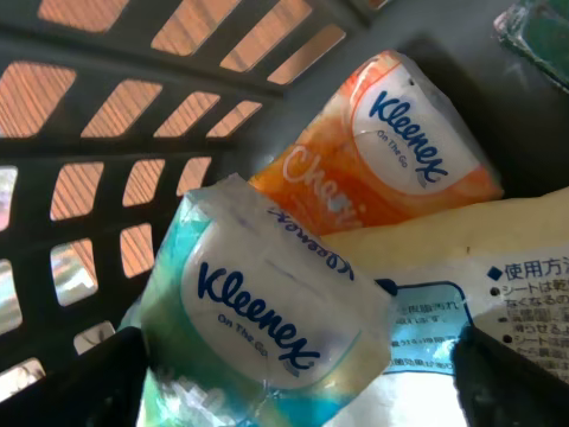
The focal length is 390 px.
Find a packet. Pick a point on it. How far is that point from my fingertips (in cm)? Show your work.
Where the fingertips would meet: at (292, 350), depth ≈ 9.5 cm
Packet: at (383, 165), depth ≈ 11.0 cm
Forward = object depth - fingertip depth = 11.0 - 9.5 = 1.5 cm
Right of the fingertips ≈ 2.6 cm
Down from the fingertips ≈ -4.8 cm
Total distance = √(forward² + right² + down²) = √(1.5² + 2.6² + (-4.8)²) = 5.7 cm
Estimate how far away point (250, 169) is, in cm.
15.4
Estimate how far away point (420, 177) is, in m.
0.107
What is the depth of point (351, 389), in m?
0.078
